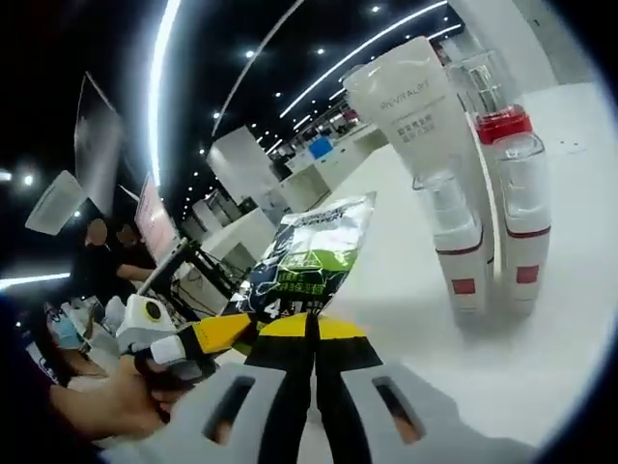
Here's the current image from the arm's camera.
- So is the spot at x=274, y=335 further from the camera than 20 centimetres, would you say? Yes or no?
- No.
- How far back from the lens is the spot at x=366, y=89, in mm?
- The spot at x=366, y=89 lies at roughly 94 millimetres from the camera.
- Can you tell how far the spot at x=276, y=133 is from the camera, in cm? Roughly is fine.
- The estimated depth of the spot at x=276, y=133 from the camera is 516 centimetres.
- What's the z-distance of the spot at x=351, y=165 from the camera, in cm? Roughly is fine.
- Looking through the camera, the spot at x=351, y=165 is about 252 centimetres away.
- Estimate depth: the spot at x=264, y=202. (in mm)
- The spot at x=264, y=202 appears at a camera distance of 4540 millimetres.
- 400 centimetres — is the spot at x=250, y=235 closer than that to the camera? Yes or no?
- Yes.
